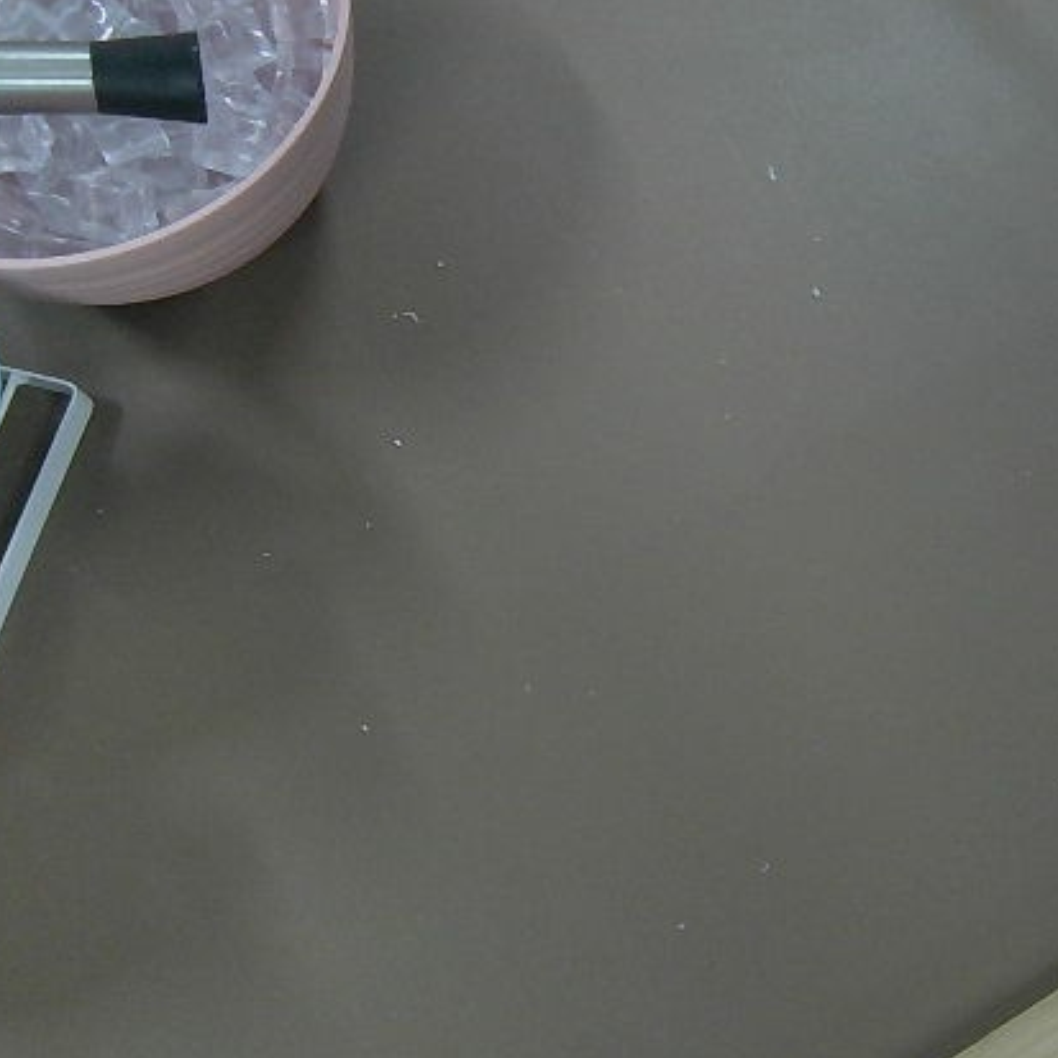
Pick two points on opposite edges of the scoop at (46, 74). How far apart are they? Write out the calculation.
Physical size ≈ 2.3 cm
Opposite edges: (46, 42), (46, 111)
Size in pixels = 111 - 42 = 69 px
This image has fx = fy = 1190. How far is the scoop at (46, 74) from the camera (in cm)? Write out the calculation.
Distance from the camera = focal length · physical size / size in pixels = 1190 · 2.3 / 69 = 39.7 cm
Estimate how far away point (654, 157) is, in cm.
51.3
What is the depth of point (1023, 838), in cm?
42.6
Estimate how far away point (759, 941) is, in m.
0.412
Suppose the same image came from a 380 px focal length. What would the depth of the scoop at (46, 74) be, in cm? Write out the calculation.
Distance from the camera = focal length · physical size / size in pixels = 380 · 2.3 / 69 = 12.7 cm
